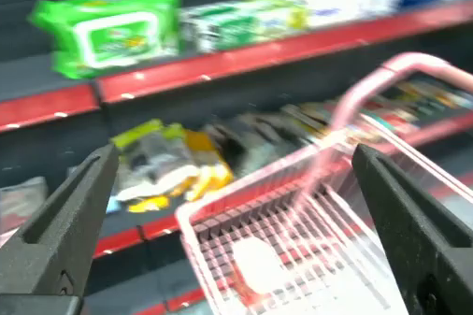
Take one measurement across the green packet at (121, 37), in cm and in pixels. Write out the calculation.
Actual span ≈ 19.2 cm
Edge pixels: (54, 37), (177, 37)
Span in the image = 177 - 54 = 123 px
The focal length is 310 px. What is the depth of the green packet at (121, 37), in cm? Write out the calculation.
Distance = focal length × actual span / span in the image = 310 × 19.2 / 123 = 48.4 cm
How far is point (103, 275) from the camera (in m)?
1.090
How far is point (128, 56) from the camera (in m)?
0.498
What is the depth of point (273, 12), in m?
0.563
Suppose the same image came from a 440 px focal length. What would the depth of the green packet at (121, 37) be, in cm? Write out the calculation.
Distance = focal length × actual span / span in the image = 440 × 19.2 / 123 = 68.7 cm
